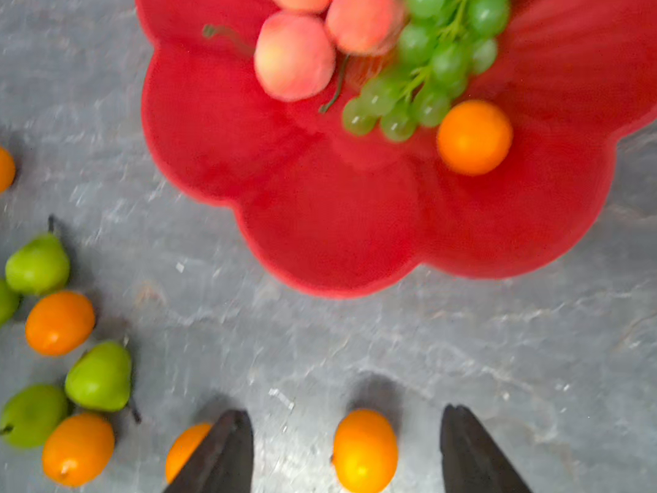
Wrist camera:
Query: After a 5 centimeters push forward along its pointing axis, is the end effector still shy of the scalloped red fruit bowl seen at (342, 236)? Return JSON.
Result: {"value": true}
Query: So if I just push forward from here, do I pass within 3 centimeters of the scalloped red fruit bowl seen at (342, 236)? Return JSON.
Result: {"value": true}
